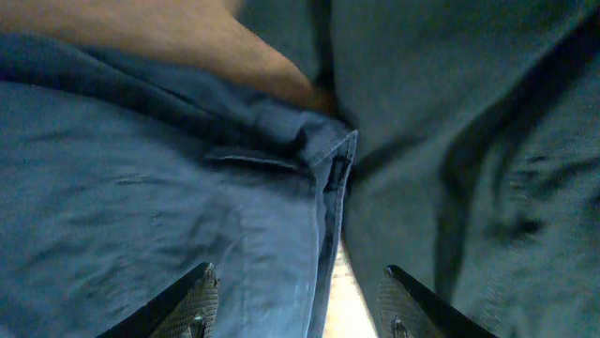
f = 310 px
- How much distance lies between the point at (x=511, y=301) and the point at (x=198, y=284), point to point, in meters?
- Roughly 0.200 meters
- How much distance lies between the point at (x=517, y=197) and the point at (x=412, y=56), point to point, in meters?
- Roughly 0.095 meters
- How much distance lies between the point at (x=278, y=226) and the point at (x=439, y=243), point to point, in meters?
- Roughly 0.092 meters
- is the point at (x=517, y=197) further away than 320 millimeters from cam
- No
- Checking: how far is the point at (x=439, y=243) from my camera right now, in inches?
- Roughly 6.8 inches
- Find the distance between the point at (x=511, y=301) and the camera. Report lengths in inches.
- Roughly 7.4 inches
